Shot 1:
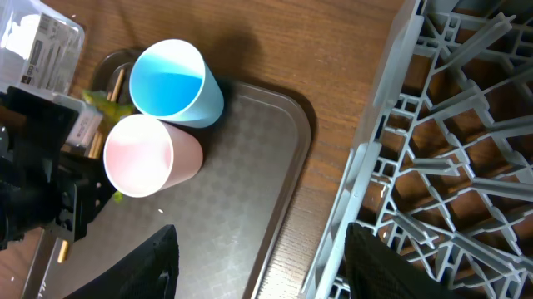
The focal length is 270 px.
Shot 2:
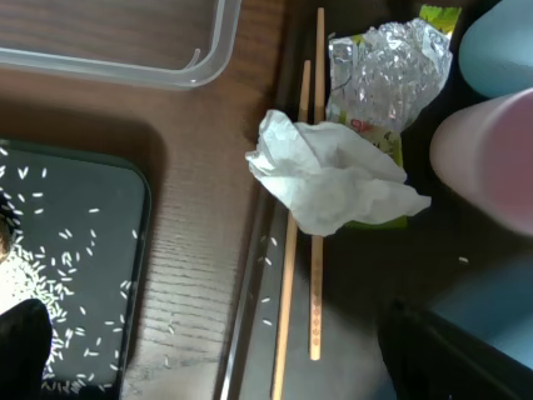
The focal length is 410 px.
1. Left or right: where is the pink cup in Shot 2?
right
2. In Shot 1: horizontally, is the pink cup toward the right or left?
left
